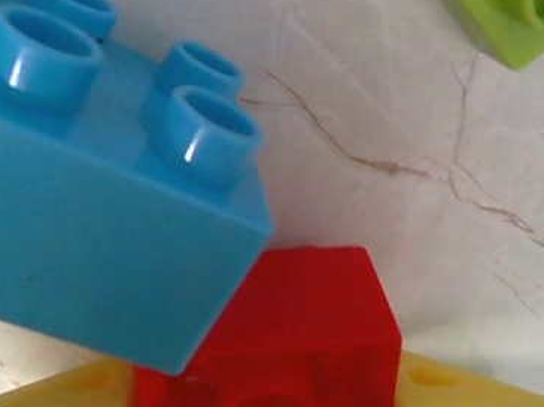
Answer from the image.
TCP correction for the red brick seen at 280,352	right by 0.1 inches / up by 0.9 inches
